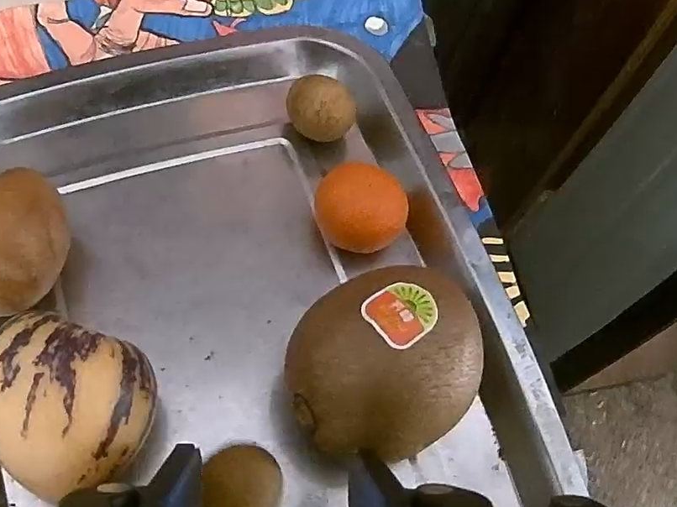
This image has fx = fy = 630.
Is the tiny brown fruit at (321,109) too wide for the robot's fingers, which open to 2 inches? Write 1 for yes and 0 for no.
0
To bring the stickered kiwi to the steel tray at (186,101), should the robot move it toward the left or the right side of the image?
Left.
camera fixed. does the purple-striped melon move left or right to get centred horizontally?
Right.
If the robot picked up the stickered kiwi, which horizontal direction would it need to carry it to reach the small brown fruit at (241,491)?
Left.
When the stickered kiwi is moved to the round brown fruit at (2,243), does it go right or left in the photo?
Left.
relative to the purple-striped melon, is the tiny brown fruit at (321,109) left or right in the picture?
Right.
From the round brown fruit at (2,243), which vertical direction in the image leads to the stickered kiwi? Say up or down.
Down.
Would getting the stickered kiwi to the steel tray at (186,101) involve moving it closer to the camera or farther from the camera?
Farther.
